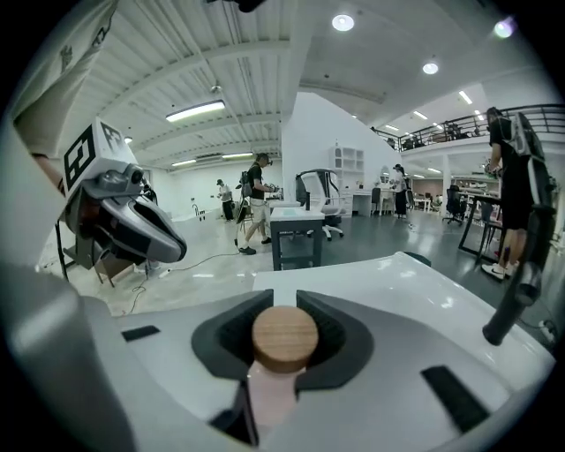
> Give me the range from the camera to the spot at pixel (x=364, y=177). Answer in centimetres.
About 355 centimetres.
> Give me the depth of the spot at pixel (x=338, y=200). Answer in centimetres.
About 178 centimetres.
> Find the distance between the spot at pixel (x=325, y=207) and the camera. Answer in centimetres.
About 169 centimetres.
